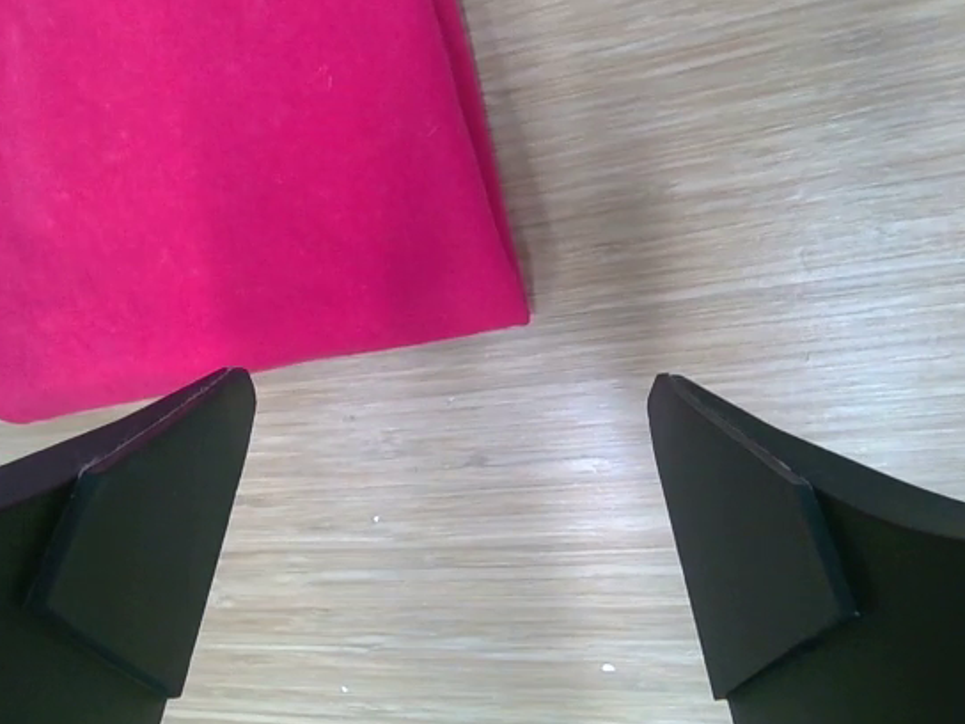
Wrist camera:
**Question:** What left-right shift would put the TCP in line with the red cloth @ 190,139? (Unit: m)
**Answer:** left: 0.092 m

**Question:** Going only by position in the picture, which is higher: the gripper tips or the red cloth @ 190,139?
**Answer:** the red cloth @ 190,139

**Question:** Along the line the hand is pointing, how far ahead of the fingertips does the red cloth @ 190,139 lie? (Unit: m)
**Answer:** 0.118 m

